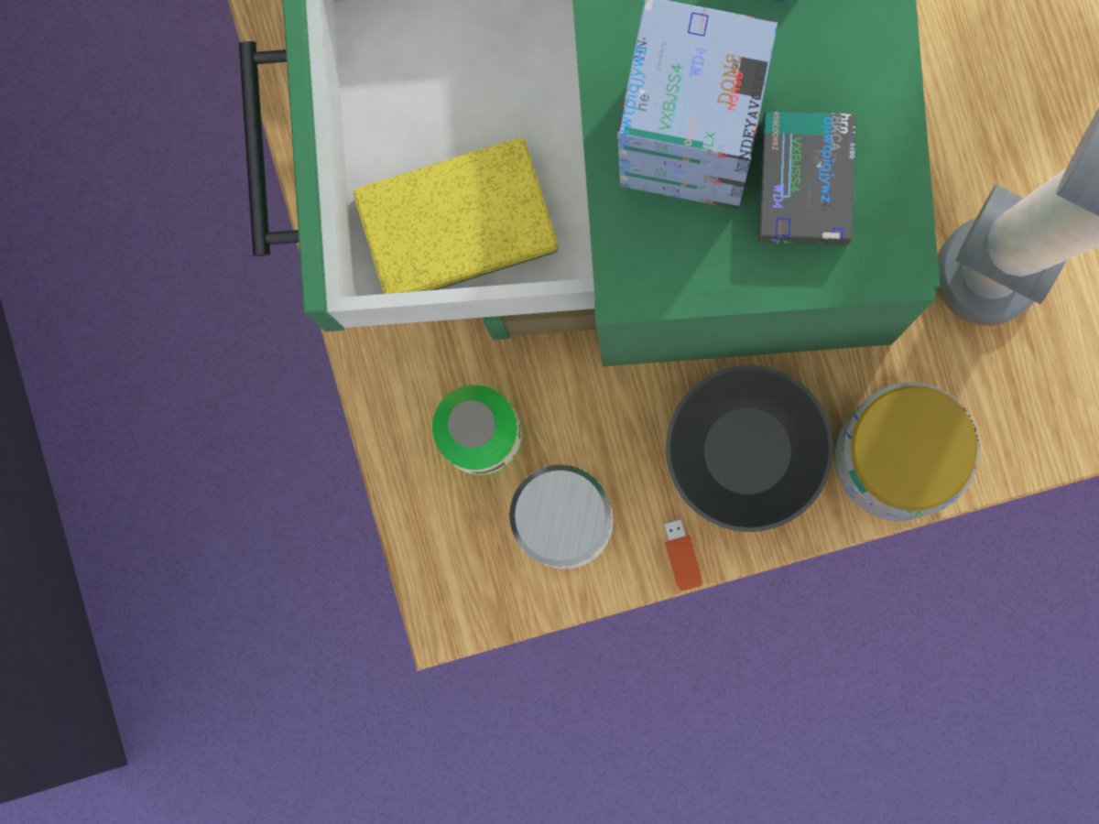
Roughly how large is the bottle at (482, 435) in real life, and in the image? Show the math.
Physical span ≈ 6.3 cm
Edge pixels: (444, 397), (510, 463)
Apparent span = √((510 - 444)² + (463 - 397)²) = 93 px
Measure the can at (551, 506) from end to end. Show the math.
Physical span ≈ 6.7 cm
Edge pixels: (524, 479), (598, 553)
Apparent span = √((598 - 524)² + (553 - 479)²) = 105 px
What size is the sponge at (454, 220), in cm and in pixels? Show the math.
Physical span ≈ 11.3 cm
Edge pixels: (370, 247), (541, 193)
Apparent span = √((541 - 370)² + (247 - 193)²) = 179 px
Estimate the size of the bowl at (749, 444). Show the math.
Physical span ≈ 11.2 cm
Edge pixels: (749, 365), (749, 531)
Apparent span = 531 - 365 = 166 px
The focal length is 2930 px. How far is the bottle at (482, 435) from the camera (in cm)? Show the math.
Distance = focal length × physical span / apparent span = 2930 × 6.3 / 93 = 198.5 cm
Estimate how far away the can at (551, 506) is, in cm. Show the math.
Distance = focal length × physical span / apparent span = 2930 × 6.7 / 105 = 187.0 cm
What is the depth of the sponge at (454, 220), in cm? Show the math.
Distance = focal length × physical span / apparent span = 2930 × 11.3 / 179 = 185.0 cm
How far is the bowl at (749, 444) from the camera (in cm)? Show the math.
Distance = focal length × physical span / apparent span = 2930 × 11.2 / 166 = 197.7 cm
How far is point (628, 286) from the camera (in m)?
1.722
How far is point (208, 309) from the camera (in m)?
2.776
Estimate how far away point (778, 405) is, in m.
2.003
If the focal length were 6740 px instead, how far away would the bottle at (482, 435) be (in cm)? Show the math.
Distance = focal length × physical span / apparent span = 6740 × 6.3 / 93 = 456.6 cm
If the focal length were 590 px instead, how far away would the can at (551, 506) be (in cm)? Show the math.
Distance = focal length × physical span / apparent span = 590 × 6.7 / 105 = 37.6 cm
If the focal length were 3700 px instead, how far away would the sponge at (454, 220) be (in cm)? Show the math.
Distance = focal length × physical span / apparent span = 3700 × 11.3 / 179 = 233.6 cm
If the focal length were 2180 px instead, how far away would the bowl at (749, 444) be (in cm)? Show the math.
Distance = focal length × physical span / apparent span = 2180 × 11.2 / 166 = 147.1 cm
